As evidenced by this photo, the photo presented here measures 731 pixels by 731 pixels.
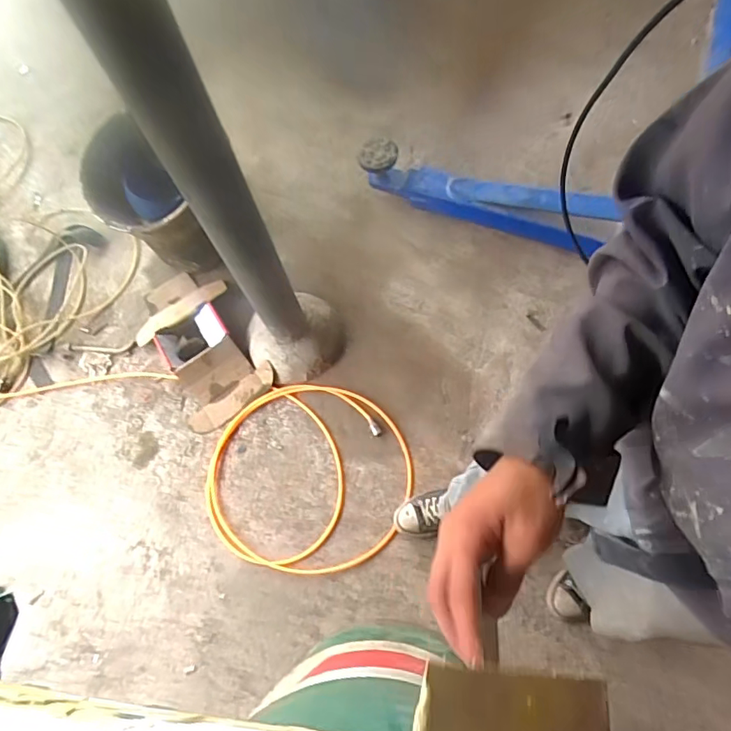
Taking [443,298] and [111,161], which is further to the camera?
[443,298]

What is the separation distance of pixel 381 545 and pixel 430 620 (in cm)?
23.0

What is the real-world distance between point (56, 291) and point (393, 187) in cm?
137.1

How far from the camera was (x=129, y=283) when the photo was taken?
6.241ft

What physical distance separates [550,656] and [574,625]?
0.098 meters

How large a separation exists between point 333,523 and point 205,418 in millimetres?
544

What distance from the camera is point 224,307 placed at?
1901 millimetres

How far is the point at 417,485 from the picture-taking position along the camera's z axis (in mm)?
1471

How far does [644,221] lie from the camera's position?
36.0 cm

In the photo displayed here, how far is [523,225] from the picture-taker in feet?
5.847

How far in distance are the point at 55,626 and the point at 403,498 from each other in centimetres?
103.4

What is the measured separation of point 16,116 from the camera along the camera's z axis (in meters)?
2.173

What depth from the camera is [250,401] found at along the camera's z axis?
65.24 inches

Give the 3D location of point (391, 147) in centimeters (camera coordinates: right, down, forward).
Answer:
(11.0, -92.9, 213.7)

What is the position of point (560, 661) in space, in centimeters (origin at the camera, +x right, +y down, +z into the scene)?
(49.3, 75.0, 127.2)

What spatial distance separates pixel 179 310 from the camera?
183.4cm

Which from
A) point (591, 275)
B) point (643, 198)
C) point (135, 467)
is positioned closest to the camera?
point (643, 198)

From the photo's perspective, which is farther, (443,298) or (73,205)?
(73,205)

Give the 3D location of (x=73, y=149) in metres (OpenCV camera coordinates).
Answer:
(-1.311, -0.968, 2.252)

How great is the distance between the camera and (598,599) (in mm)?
820

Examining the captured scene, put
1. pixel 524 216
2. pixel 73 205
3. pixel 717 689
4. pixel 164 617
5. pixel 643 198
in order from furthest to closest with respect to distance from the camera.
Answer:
pixel 73 205 > pixel 524 216 > pixel 164 617 > pixel 717 689 > pixel 643 198

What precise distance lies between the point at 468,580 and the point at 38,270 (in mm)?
2074

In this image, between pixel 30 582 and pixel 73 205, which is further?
pixel 73 205
